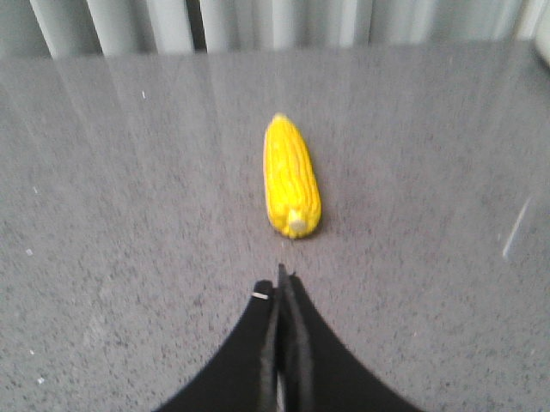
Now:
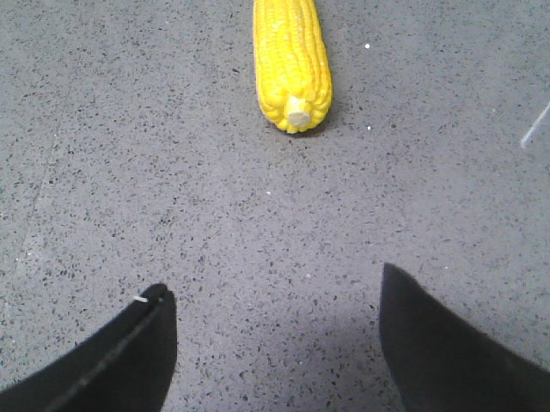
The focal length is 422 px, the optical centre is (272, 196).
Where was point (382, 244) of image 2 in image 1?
[365, 317]
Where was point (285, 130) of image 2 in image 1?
[288, 234]
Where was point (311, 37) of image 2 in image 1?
[304, 170]
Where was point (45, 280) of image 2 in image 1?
[104, 348]
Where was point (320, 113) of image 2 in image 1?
[313, 221]
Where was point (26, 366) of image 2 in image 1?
out of view
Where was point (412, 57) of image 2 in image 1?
[381, 184]
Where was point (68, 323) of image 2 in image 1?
[121, 380]
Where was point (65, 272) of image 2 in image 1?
[120, 342]
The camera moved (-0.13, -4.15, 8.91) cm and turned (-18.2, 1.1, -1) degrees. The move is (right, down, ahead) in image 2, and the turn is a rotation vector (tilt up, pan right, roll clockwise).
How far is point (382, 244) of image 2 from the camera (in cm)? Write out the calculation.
Match in image 1: (365, 317)
Lens distortion: small
Corrected for the turn = (365, 317) rotated by (18.2, -1.1, 1) degrees = (352, 181)
Shift in y = 181 - 244 = -63 px
Pixels from centre = 181 - 196 = -15 px
Depth = (focal length * move down - pixels from centre * move ahead) / shift = (422 * (-4.15) - (-15) * 8.91) / (-63) = (-1751.3 - (-133.65)) / (-63) = -1617.65 / (-63) = 25.7 cm
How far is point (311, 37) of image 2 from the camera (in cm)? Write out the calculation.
Match in image 1: (304, 170)
Lens distortion: small
Corrected for the turn = (304, 170) rotated by (18.2, -1.1, 1) degrees = (300, 29)
Shift in x = 300 - 311 = -11 px
Pixels from centre = 300 - 272 = 28 px
Depth = (focal length * move right - pixels from centre * move ahead) / shift = (422 * (-0.13) - 28 * 8.91) / (-11) = (-54.86 - 249.48) / (-11) = -304.34 / (-11) = 27.7 cm
